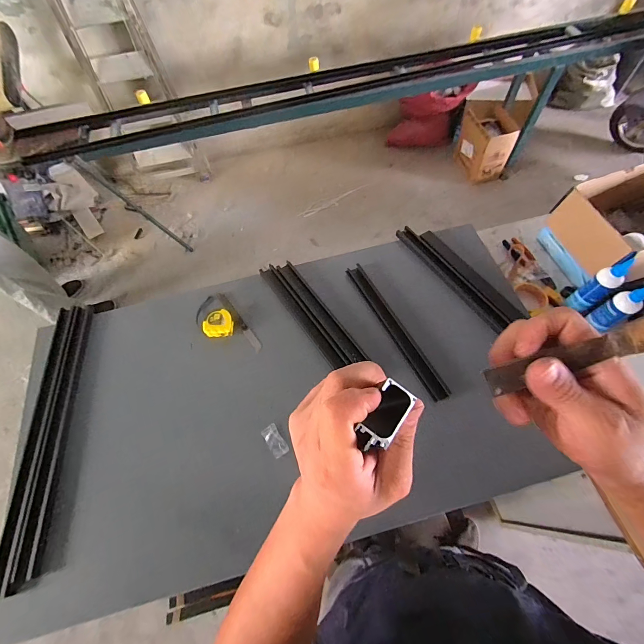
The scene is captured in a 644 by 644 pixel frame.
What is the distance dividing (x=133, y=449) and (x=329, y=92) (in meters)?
1.610

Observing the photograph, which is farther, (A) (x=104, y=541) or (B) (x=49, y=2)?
(B) (x=49, y=2)

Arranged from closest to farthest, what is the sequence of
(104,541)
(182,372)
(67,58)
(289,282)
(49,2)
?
(104,541) < (182,372) < (289,282) < (49,2) < (67,58)

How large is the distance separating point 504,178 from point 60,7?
2100 mm

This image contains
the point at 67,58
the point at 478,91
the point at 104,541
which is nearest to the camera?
the point at 104,541

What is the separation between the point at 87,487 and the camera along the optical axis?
62.2cm

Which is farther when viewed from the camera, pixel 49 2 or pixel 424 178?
pixel 424 178

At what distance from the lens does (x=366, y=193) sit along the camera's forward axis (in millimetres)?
1821

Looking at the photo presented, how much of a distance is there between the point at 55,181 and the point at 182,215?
589 millimetres

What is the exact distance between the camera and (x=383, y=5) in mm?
1534

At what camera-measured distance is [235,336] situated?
769 mm

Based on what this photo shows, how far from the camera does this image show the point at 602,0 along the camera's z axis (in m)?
1.717

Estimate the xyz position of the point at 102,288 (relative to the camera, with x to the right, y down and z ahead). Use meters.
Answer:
(-1.044, -0.162, 1.563)

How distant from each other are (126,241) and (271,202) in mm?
795

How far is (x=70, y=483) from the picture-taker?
2.040ft

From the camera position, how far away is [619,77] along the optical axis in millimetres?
1869

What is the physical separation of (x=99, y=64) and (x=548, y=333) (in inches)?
77.08

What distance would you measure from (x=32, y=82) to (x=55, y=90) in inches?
3.04

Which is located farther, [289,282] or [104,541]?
[289,282]

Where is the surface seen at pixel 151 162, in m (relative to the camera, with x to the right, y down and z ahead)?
(-0.906, -0.845, 1.741)

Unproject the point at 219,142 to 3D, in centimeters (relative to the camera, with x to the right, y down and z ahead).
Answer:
(-55.6, -97.0, 177.3)

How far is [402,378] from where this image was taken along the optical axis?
0.704 metres

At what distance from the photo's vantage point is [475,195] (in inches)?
68.93
